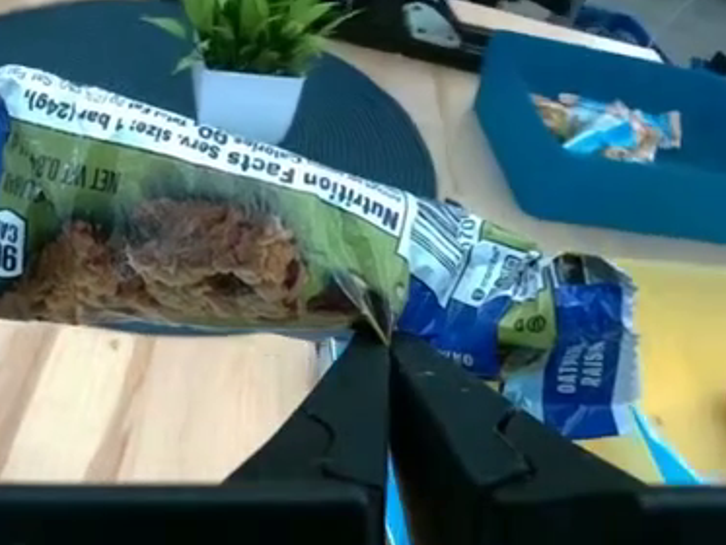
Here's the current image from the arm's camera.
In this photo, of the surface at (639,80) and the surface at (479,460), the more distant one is the surface at (639,80).
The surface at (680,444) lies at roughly 36.6 cm from the camera.
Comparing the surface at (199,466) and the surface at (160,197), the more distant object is the surface at (199,466).
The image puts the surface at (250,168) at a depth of 10.3 cm.
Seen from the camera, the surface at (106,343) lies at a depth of 30.4 cm.
